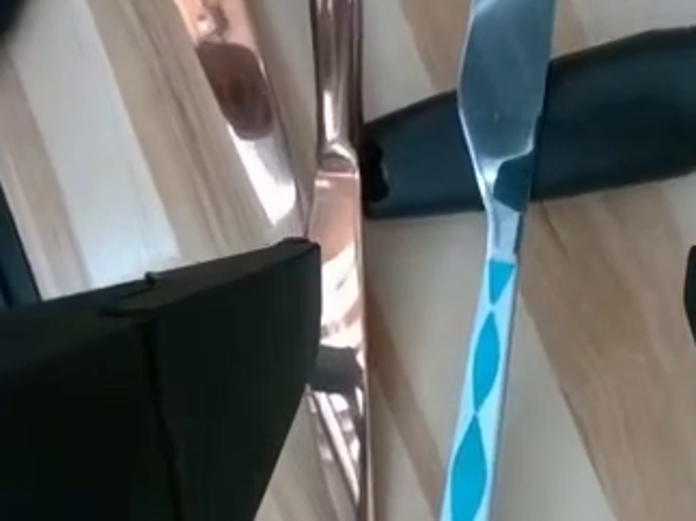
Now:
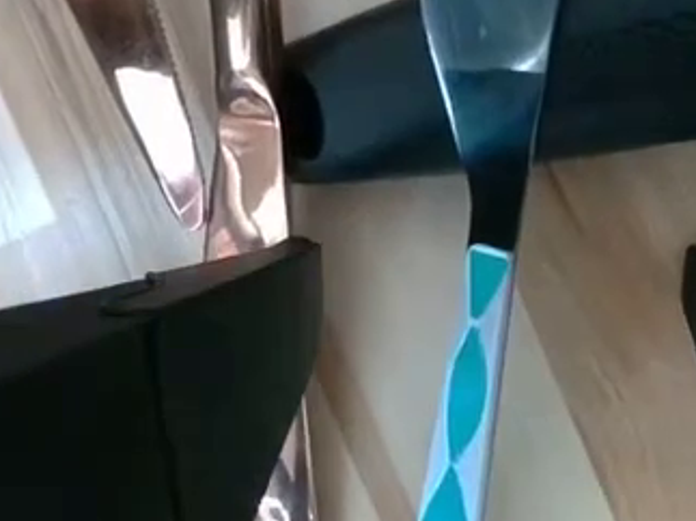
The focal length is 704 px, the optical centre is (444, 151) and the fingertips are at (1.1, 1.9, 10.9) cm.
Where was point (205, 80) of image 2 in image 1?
[307, 146]
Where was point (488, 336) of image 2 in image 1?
[501, 319]
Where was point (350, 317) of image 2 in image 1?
[403, 321]
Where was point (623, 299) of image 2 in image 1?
[599, 305]
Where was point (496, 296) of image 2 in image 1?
[507, 288]
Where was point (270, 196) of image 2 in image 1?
[349, 230]
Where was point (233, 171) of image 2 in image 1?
[323, 211]
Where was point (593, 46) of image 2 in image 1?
[568, 124]
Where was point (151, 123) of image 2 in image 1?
[263, 175]
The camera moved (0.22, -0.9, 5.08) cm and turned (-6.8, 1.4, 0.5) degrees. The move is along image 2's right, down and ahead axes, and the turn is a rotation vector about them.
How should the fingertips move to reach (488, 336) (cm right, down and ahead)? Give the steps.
In image 1: (501, 319)
Lens distortion: small
Without the rotation = (501, 319) rotated by (6.8, -1.4, -0.5) degrees = (484, 232)
Disparity in y = 232 − 336 = -104 px
Pixels from centre = 232 − 151 = 81 px
Depth = (focal length × move down − pixels from centre × move ahead) / disparity = (704 × (-0.9) − 81 × 5.08) / (-104) = (-633.6 − 411.48) / (-104) = -1045.08 / (-104) = 10.0 cm
Right of the camera = (x − centre x) × depth / focal length = (488 − 444) × 10.0 / 704 = 0.6 cm
Down from the camera = (y − centre y) × depth / focal length = (336 − 151) × 10.0 / 704 = 2.6 cm
Offset = (right, down, depth) − fingertips = (0.6, 2.6, 10.0) − (1.1, 1.9, 10.9) = (-0.5, 0.7, -0.9) cm
Between the fingers? yes
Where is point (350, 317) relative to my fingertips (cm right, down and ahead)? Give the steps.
In image 1: (403, 321)
Lens distortion: small
Without the rotation = (403, 321) rotated by (6.8, -1.4, -0.5) degrees = (388, 235)
Disparity in y = 235 − 317 = -82 px
Pixels from centre = 235 − 151 = 84 px
Depth = (focal length × move down − pixels from centre × move ahead) / disparity = (704 × (-0.9) − 84 × 5.08) / (-82) = (-633.6 − 426.72) / (-82) = -1060.32 / (-82) = 12.9 cm
Right of the camera = (x − centre x) × depth / focal length = (350 − 444) × 12.9 / 704 = -1.7 cm
Down from the camera = (y − centre y) × depth / focal length = (317 − 151) × 12.9 / 704 = 3.0 cm
Offset = (right, down, depth) − fingertips = (-1.7, 3.0, 12.9) − (1.1, 1.9, 10.9) = (-2.8, 1.1, 2.0) cm
Between the fingers? no
